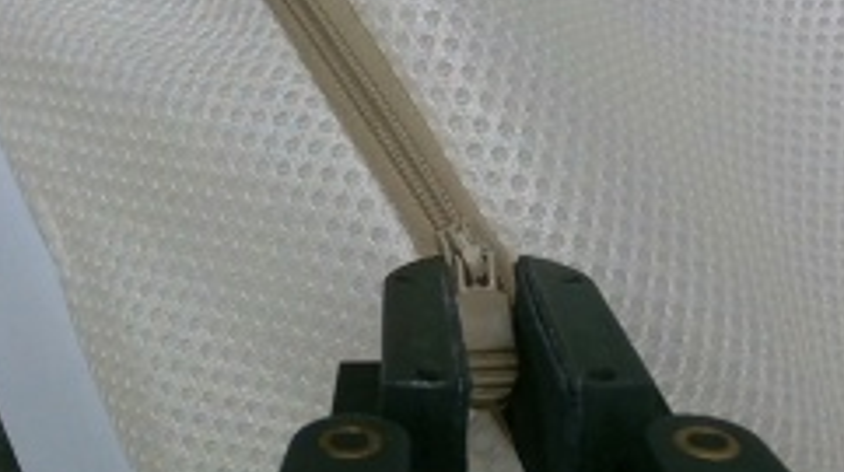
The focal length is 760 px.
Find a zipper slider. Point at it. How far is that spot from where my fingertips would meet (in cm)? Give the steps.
Where the fingertips would meet: at (475, 330), depth ≈ 11.2 cm
Zipper slider: at (485, 319), depth ≈ 9.6 cm
Ahead = object depth − fingertip depth = 9.6 − 11.2 = -1.6 cm
Right of the fingertips ≈ 0.0 cm
Down from the fingertips ≈ -0.3 cm
Distance = √(ahead² + right² + down²) = √((-1.6)² + 0.0² + (-0.3)²) = 1.6 cm
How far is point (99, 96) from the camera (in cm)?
13.9
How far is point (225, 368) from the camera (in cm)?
11.1
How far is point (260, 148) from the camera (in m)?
0.12
